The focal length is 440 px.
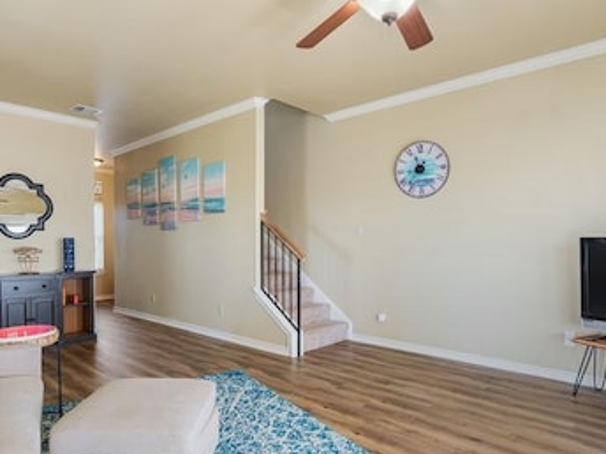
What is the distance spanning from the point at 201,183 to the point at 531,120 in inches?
144

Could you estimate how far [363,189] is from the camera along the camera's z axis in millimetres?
5349

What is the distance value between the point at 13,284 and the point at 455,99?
4.91 metres

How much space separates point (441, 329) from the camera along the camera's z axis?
4.57m

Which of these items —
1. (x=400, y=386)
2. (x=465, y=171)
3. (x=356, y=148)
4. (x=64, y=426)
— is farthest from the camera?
(x=356, y=148)

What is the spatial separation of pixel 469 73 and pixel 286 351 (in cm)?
324

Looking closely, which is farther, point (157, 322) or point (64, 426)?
point (157, 322)

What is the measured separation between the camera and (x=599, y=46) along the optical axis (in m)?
3.72

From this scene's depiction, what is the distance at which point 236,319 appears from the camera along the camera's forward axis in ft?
16.8

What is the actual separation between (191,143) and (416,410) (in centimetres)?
430

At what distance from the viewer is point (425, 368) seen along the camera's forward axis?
13.6ft

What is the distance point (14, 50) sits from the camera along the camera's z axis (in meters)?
3.50

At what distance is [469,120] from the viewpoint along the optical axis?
4.47m

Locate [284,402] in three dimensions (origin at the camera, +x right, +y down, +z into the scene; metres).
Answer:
(-0.15, 1.32, 3.22)

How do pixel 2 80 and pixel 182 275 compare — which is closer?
pixel 2 80

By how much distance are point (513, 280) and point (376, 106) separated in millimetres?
2418

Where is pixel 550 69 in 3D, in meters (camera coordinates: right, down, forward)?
(2.09, -1.31, 4.00)

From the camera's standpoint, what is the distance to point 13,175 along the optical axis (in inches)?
189

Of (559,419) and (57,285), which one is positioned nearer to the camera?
(559,419)

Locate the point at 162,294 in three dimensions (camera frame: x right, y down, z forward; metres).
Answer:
(-2.04, 1.00, 6.25)

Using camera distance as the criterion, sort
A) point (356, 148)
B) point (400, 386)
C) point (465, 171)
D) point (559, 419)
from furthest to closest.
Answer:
point (356, 148)
point (465, 171)
point (400, 386)
point (559, 419)

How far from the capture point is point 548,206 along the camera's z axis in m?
3.98

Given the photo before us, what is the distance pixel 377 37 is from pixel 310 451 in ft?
9.74
